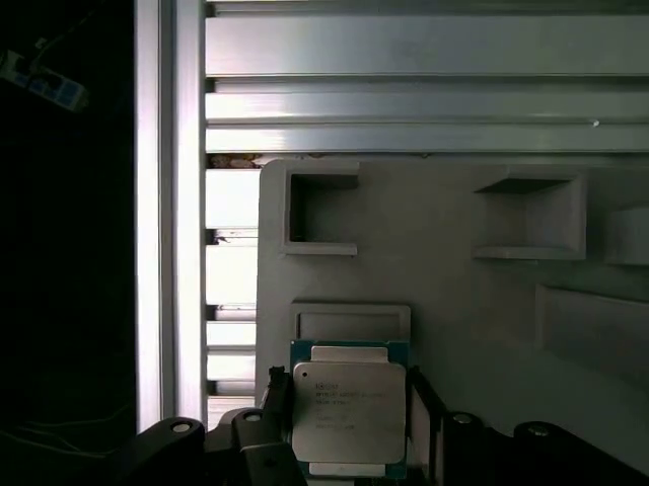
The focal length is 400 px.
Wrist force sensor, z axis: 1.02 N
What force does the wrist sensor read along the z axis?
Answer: 1.02 N
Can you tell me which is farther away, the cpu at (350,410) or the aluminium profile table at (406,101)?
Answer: The aluminium profile table.
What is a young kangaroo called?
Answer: A joey
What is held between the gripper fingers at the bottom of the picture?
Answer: It is a computer processor with a silver metal lid.
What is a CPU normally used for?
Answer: Running a computer's instructions
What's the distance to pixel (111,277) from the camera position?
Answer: 102.9 cm.
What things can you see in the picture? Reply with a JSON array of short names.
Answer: ["cpu", "black gripper", "grey plastic tray", "aluminium profiles", "cables"]
